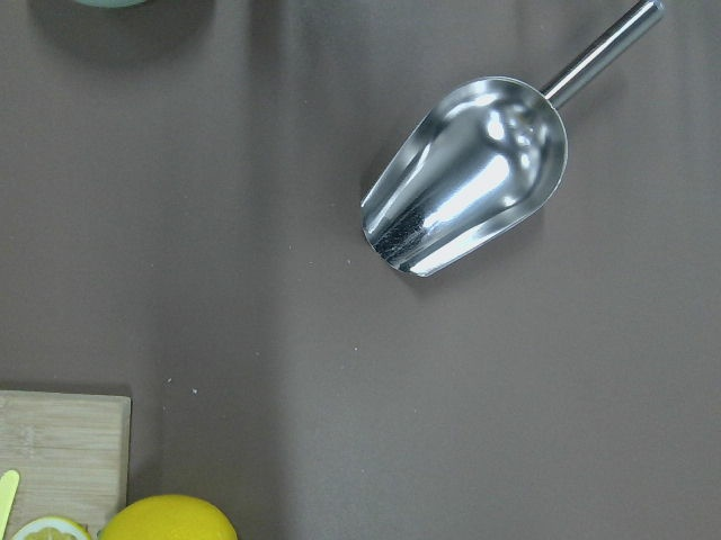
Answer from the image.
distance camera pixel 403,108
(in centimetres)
approx. 37.9 centimeters
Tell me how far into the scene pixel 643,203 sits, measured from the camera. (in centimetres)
approx. 38.3 centimeters
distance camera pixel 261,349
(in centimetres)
approx. 37.3 centimeters
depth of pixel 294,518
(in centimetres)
approx. 37.2 centimeters
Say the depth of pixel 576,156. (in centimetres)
approx. 38.2 centimeters
